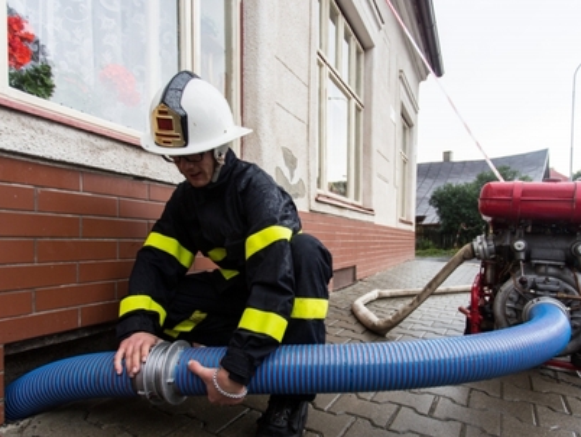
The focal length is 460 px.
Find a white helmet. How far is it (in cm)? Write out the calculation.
Pixel: (190, 119)
Opposite edges: (149, 122), (249, 129)
Apparent size = √((249 - 149)² + (129 - 122)²) = 100 px
Physical size ≈ 28.4 cm
Depth = focal length × physical size / apparent size = 460 × 28.4 / 100 = 130.6 cm
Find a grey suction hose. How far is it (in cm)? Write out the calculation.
Pixel: (415, 300)
Opposite edges: (362, 323), (473, 256)
Apparent size = √((473 - 362)² + (323 - 256)²) = 130 px
Physical size ≈ 66.7 cm
Depth = focal length × physical size / apparent size = 460 × 66.7 / 130 = 236.0 cm
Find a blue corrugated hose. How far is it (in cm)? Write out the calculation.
Pixel: (318, 363)
Opposite edges: (6, 394), (570, 337)
Apparent size = √((570 - 6)² + (394 - 337)²) = 567 px
Physical size ≈ 157.5 cm
Depth = focal length × physical size / apparent size = 460 × 157.5 / 567 = 127.8 cm
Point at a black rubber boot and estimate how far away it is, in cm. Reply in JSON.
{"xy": [278, 434], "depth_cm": 125.6}
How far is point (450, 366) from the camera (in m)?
1.250
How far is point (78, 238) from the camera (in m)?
1.451
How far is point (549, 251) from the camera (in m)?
1.835
